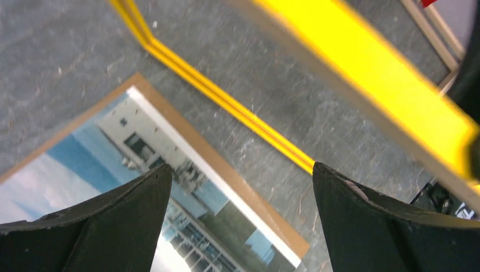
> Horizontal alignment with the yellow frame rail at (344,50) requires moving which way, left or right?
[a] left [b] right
[b]
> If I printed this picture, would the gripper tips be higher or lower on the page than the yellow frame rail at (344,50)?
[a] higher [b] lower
[b]
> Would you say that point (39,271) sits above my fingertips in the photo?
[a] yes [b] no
[b]
